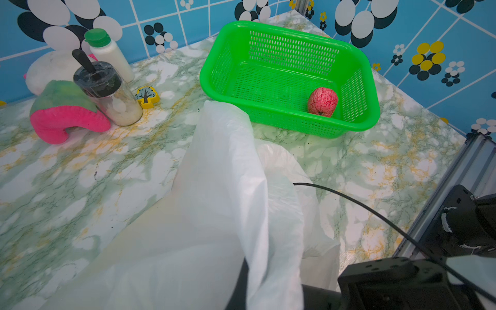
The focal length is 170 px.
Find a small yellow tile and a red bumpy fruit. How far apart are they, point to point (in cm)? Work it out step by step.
Small yellow tile: pixel (147, 97), depth: about 41.1 cm
Red bumpy fruit: pixel (323, 101), depth: about 40.6 cm
Gap across the image: about 41.6 cm
Depth gap = 41.1 - 40.6 = 0.5 cm
Straight-line distance = sqrt(gap across the image^2 + depth gap^2) = sqrt(41.6^2 + 0.5^2) = 41.6 cm
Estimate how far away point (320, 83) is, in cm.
51.4
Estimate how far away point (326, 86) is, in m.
0.511
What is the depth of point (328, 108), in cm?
40.9
